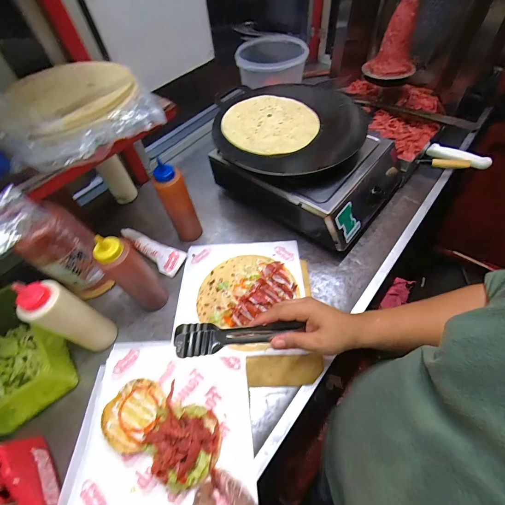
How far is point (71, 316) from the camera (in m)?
0.41
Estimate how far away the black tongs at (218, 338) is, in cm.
36.2
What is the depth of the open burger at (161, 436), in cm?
41.1
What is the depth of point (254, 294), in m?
0.53
